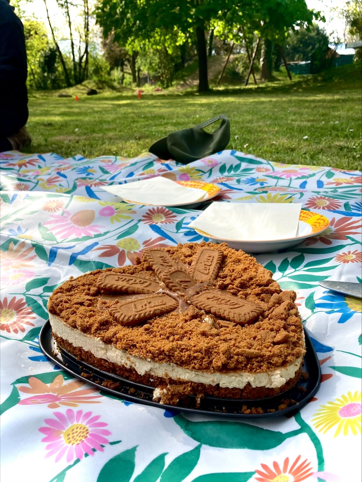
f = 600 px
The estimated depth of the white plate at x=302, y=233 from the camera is 82.8 cm.
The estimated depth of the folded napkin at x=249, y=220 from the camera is 86.7 cm.
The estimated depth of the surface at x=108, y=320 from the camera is 61.8 cm.
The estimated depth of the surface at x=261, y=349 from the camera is 57.7 cm.
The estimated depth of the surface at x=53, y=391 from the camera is 61.9 cm.
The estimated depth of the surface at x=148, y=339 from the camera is 59.2 cm.
